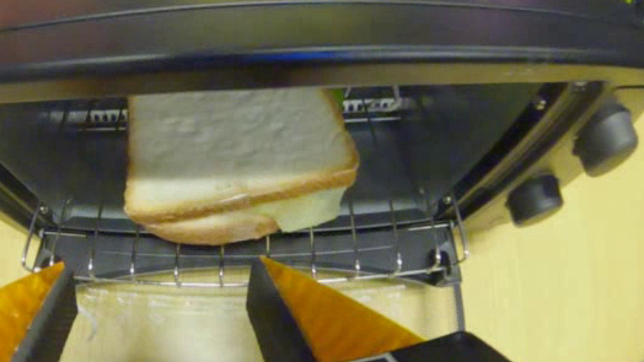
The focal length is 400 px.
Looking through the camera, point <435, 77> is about 10 centimeters away.
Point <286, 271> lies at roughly 15 centimeters from the camera.
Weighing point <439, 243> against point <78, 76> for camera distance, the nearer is point <78, 76>.
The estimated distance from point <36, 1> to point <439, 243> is 24 centimeters.
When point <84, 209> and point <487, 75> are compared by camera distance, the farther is point <84, 209>.
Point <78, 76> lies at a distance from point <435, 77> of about 9 centimeters.
